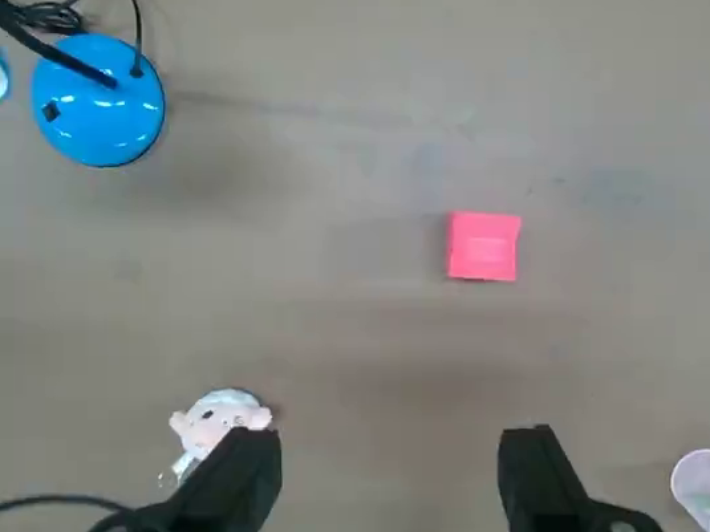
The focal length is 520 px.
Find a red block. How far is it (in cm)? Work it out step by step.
Pixel: (482, 239)
Endpoints: (450, 244), (516, 248)
Apparent size = √((516 − 450)² + (248 − 244)²) = 66 px
True size ≈ 6.1 cm
Distance from the camera = focal length × true size / apparent size = 520 × 6.1 / 66 = 48.1 cm
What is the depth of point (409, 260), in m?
0.590
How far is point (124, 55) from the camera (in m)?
0.528
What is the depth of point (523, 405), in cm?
61.3
